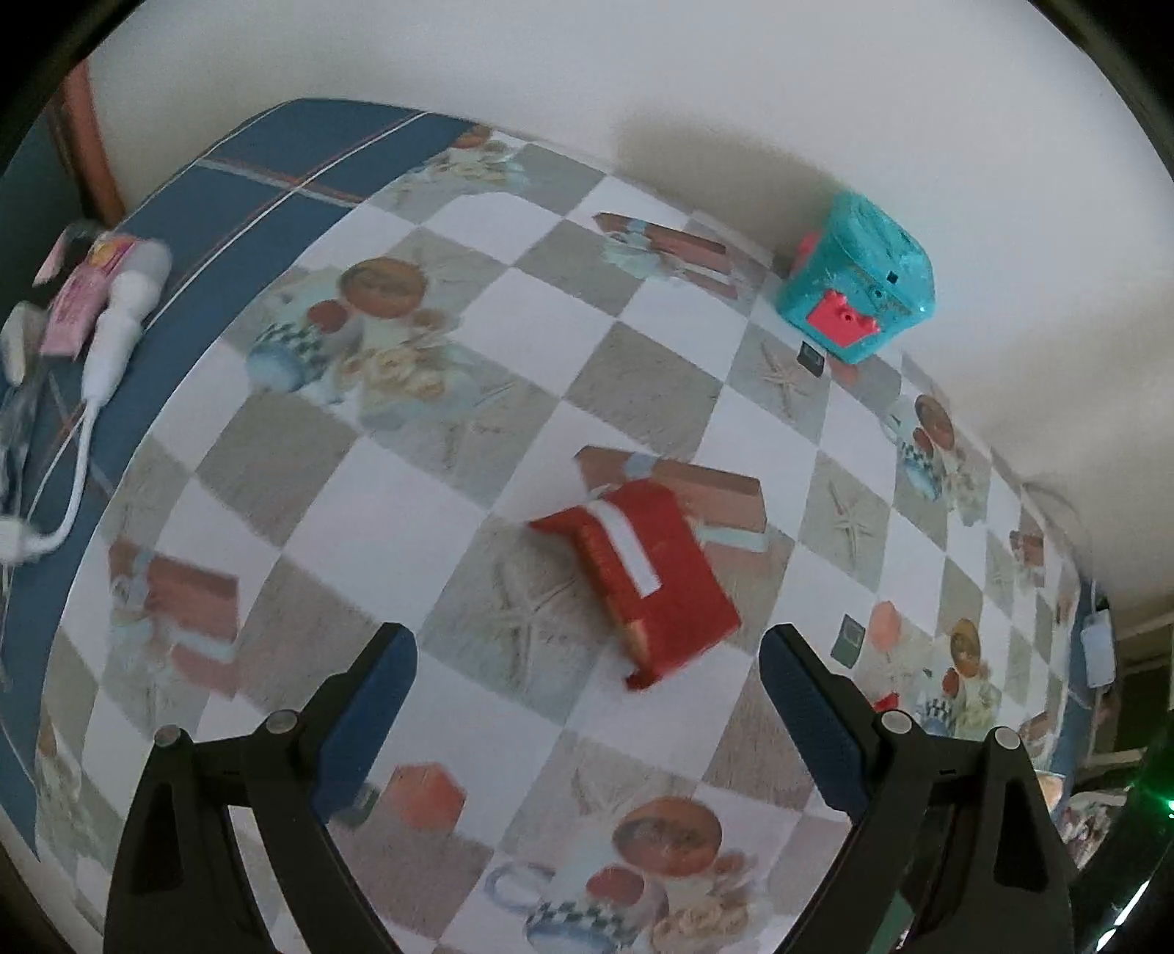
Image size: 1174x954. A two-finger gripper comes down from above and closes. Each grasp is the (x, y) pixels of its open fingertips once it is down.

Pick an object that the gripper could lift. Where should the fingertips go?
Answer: [[529, 589], [733, 567]]

